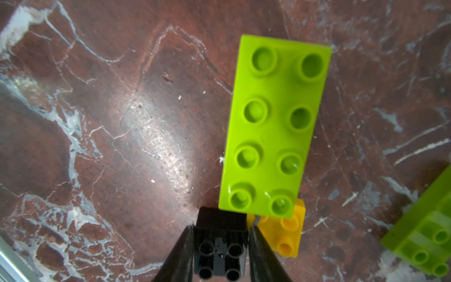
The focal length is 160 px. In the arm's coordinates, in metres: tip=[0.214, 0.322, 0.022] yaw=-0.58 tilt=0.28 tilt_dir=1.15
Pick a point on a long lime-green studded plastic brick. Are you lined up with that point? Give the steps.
Long lime-green studded plastic brick: pixel (281, 68)
Spot straight below the gripper: (222, 231)
Error right in the image ~ 0.020 m
Error up in the image ~ 0.080 m
Image right, in the arm's axes = (cos(yaw), sin(yaw)) = (cos(-0.58), sin(-0.58)) = (0.836, -0.548)
Image up, in the arm's axes = (-sin(yaw), cos(yaw)) = (0.548, 0.836)
Move = error right * image right + error up * image up = 0.020 * (0.836, -0.548) + 0.080 * (0.548, 0.836) = (0.061, 0.056) m
New position = tip + move = (0.214, 0.322) + (0.061, 0.056) = (0.275, 0.378) m
Length of the move = sqrt(0.061**2 + 0.056**2) = 0.083 m
Lined up (within 0.02 m)? 0.083 >= 0.02, so no
